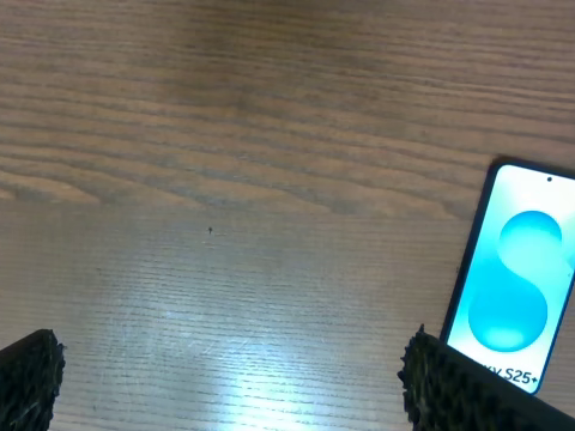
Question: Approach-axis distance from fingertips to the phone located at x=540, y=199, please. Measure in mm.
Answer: ~171 millimeters.

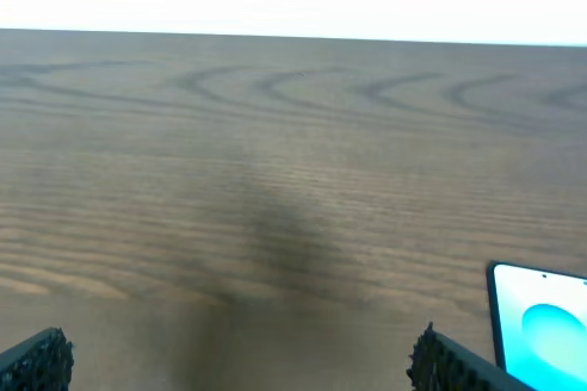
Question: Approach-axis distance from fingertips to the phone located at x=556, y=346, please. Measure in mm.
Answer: ~121 millimeters.

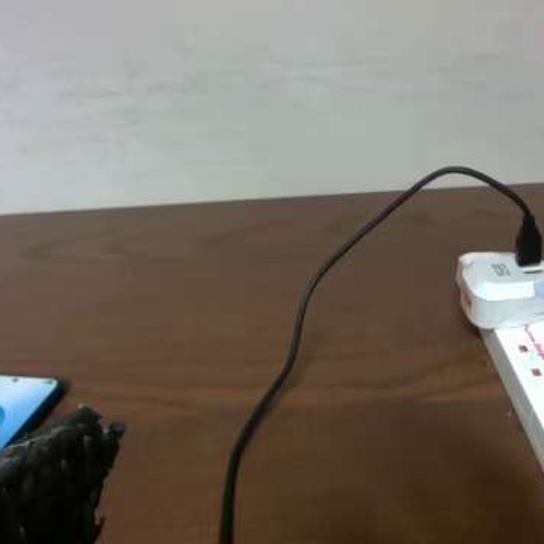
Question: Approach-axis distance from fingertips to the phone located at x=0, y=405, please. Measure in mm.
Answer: ~186 millimeters.

